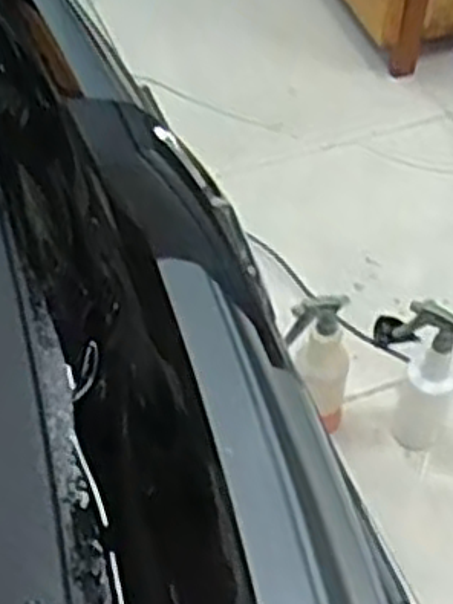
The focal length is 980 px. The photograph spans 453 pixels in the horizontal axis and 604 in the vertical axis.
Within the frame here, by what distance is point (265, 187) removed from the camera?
2025 millimetres

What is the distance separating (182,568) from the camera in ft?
1.293

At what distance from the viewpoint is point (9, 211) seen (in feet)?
1.578

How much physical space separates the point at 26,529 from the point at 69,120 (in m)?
0.272

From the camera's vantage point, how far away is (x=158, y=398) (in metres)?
0.436

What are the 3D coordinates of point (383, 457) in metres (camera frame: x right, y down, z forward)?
(0.260, 0.259, 1.602)

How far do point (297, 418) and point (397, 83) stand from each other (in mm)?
1810

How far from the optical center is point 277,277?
6.121 feet

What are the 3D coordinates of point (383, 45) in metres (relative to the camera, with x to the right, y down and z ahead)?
(0.359, -0.582, 2.302)

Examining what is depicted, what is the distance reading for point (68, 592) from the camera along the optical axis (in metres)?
0.347

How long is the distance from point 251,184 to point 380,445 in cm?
65.5

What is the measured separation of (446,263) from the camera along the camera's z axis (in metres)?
1.897

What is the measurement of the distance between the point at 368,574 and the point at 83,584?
0.764ft

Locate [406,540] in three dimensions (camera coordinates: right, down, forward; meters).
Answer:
(0.280, 0.371, 1.489)

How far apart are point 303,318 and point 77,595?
1092mm

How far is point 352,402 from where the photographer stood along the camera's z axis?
165.4cm

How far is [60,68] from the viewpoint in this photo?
23.89 inches
